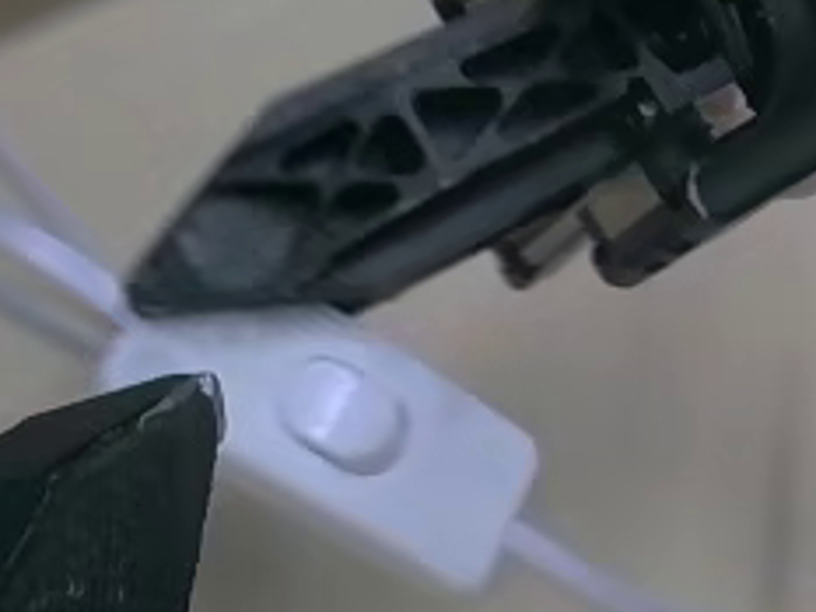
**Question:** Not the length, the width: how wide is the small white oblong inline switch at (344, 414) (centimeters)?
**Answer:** 1.6 centimetres.

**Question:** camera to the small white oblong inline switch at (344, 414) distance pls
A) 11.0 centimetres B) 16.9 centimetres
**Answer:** B

